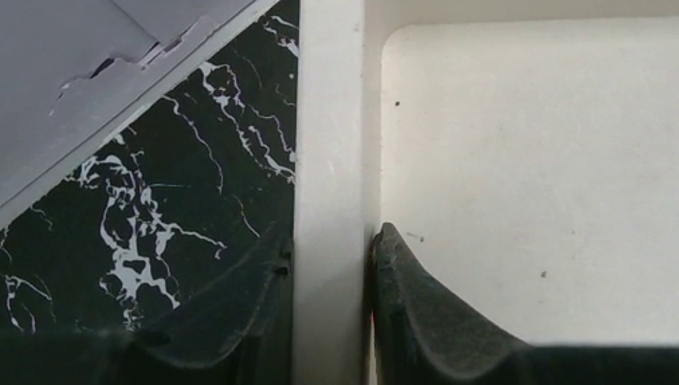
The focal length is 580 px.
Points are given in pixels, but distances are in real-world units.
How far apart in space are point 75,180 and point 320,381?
0.377m

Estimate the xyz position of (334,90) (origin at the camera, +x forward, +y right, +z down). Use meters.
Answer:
(0.122, -0.001, -0.022)

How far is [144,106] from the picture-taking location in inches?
17.02

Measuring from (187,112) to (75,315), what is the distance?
16.7 centimetres

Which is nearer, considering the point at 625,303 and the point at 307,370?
the point at 307,370

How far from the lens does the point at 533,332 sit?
0.143 meters

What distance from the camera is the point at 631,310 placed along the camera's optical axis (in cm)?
14.1

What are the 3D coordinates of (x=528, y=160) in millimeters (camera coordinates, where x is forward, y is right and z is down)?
(147, 48, -8)

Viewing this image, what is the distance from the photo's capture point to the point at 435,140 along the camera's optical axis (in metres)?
0.150

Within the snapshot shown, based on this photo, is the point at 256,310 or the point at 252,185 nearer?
the point at 256,310

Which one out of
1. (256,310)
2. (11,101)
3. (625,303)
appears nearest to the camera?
(256,310)

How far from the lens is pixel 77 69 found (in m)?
0.392

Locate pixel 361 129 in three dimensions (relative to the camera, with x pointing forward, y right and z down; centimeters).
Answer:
(12.2, 0.5, -1.3)

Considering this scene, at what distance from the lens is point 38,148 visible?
42.7 cm

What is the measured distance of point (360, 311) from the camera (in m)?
0.117

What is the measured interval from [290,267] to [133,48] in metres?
0.346

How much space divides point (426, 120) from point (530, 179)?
0.030 m

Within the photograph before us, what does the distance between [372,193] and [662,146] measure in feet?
0.248

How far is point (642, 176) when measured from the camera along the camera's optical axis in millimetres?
144

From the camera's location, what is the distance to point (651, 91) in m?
0.146

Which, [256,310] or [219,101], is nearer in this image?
[256,310]

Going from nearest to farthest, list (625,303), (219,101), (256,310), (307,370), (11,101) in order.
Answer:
1. (256,310)
2. (307,370)
3. (625,303)
4. (11,101)
5. (219,101)

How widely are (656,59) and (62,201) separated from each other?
1.344ft
